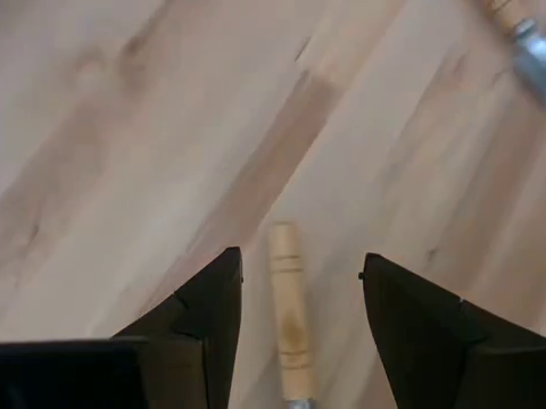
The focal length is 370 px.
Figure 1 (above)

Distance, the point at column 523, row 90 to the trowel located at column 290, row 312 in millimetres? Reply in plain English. The estimated distance from the trowel located at column 290, row 312 to the point at column 523, row 90 is 220 mm.
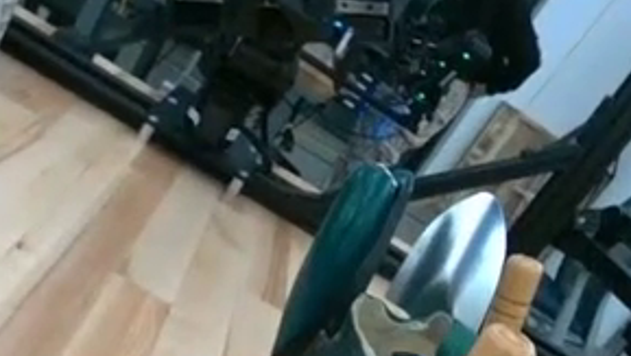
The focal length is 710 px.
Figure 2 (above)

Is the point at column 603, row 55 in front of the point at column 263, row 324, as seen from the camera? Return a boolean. false
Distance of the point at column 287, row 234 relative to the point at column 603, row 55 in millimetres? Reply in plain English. Between the point at column 603, row 55 and the point at column 287, row 234, the distance is 4849 mm.
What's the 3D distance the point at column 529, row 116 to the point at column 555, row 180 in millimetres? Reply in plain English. Going straight from the point at column 529, row 116 to the point at column 555, row 180 covers 4697 mm.
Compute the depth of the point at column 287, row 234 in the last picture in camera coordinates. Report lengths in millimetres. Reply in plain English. The distance from the camera to the point at column 287, row 234 in the last picture is 749 mm.
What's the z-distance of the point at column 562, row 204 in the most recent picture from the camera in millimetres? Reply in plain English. The point at column 562, row 204 in the most recent picture has a depth from the camera of 777 mm.
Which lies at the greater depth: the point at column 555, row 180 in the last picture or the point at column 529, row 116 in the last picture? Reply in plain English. Comparing the point at column 555, row 180 in the last picture with the point at column 529, row 116 in the last picture, the object at greater depth is the point at column 529, row 116 in the last picture.
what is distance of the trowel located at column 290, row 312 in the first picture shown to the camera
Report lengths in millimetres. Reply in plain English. The depth of the trowel located at column 290, row 312 in the first picture shown is 195 mm.
